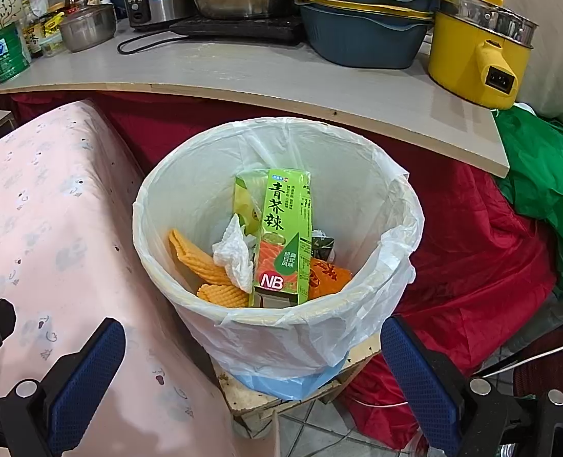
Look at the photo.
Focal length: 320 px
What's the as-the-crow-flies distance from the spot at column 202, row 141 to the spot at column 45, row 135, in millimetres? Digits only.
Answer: 297
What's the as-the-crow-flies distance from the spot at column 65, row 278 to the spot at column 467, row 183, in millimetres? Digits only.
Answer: 518
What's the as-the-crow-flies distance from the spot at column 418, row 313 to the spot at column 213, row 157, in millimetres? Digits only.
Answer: 524
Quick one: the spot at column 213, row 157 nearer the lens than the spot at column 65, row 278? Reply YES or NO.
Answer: NO
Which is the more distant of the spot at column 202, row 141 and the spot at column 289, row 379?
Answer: spot at column 202, row 141
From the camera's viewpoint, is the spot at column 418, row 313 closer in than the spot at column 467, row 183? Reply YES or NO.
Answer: NO
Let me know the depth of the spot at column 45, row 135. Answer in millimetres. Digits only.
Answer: 385
